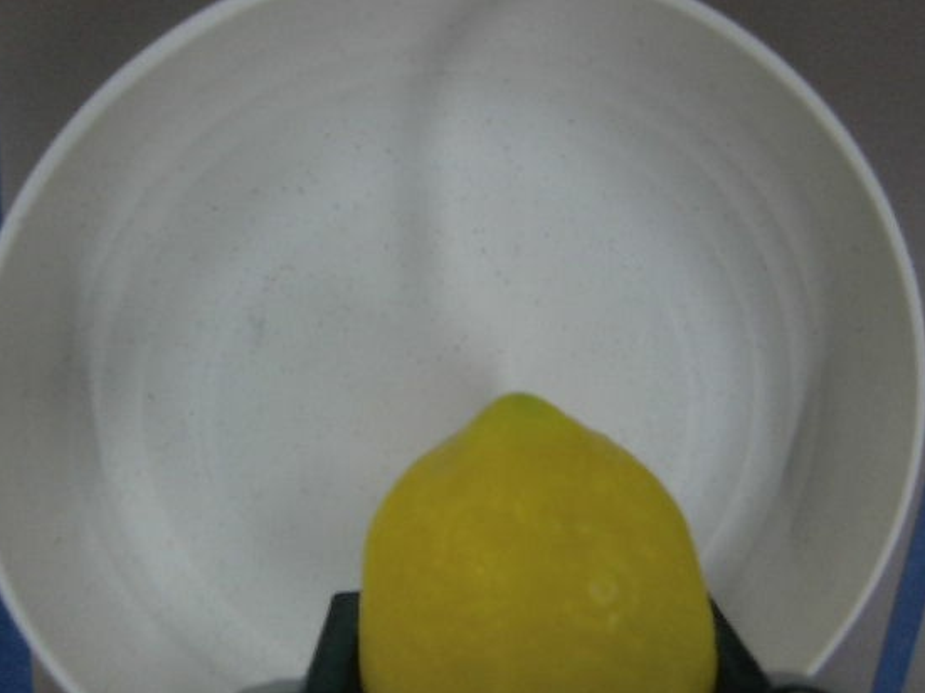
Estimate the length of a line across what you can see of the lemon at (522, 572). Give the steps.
Actual size ≈ 5.3 cm
Edge pixels: (364, 572), (700, 572)
Apparent size = 700 - 364 = 336 px
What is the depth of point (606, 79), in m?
0.16
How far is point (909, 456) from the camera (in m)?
0.17
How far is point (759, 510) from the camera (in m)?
0.19
